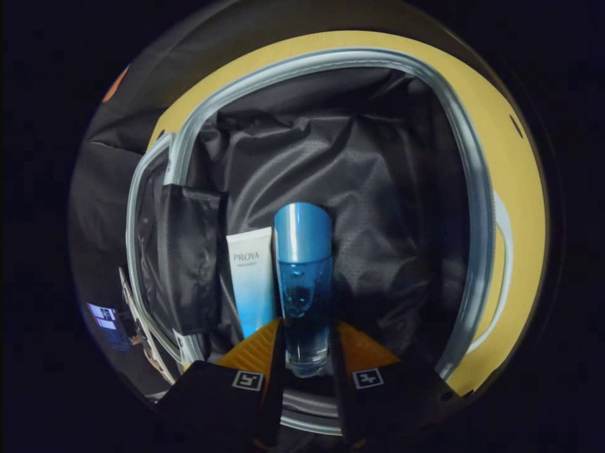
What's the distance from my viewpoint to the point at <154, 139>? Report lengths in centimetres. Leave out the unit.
27.7
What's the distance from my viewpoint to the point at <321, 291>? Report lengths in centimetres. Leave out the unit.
12.6
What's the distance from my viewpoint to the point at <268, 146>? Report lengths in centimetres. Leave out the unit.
18.1
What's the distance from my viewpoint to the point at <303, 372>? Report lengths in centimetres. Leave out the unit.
12.1
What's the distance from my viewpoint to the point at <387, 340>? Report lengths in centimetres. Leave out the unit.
12.7
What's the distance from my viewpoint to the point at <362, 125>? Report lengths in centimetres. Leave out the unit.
14.8
